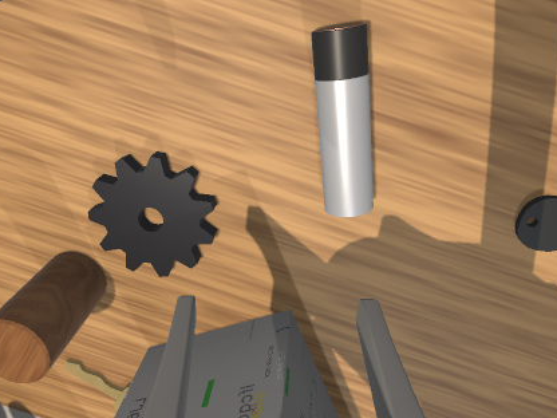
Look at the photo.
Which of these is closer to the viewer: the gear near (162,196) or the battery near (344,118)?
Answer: It looks like the battery is nearer.
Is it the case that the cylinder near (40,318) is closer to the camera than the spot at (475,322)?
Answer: Yes
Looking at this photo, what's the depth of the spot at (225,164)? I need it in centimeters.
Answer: It's roughly 19.4 cm from the lens.
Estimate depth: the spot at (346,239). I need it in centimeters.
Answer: 20.3 cm.
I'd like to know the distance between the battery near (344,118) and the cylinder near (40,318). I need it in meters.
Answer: I get 0.132 m.
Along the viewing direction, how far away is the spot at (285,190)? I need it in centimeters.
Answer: It's 19.7 cm away.
